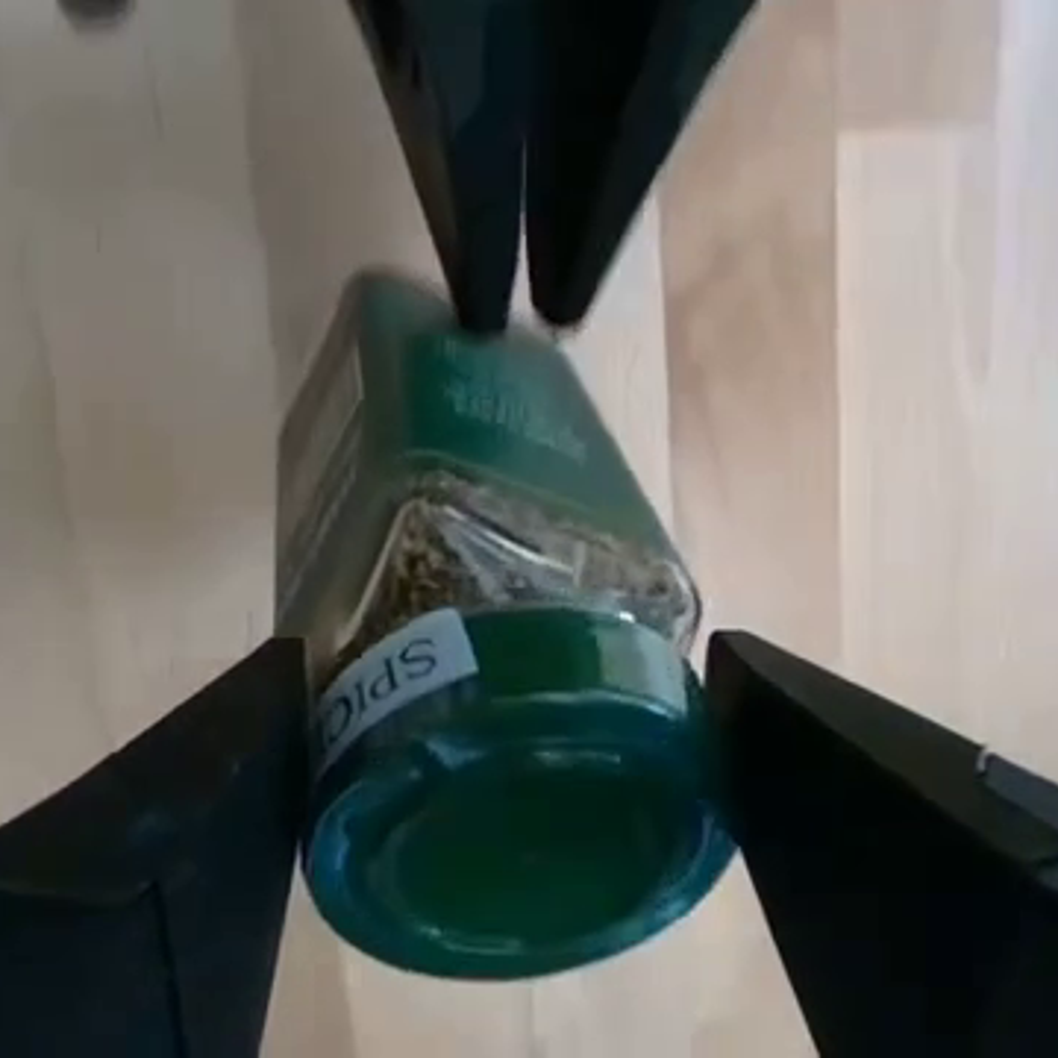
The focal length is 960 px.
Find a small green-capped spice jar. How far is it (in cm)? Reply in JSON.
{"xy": [515, 841], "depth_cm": 9.2}
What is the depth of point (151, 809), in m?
0.068
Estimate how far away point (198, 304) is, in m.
0.203
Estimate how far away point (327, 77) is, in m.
0.202
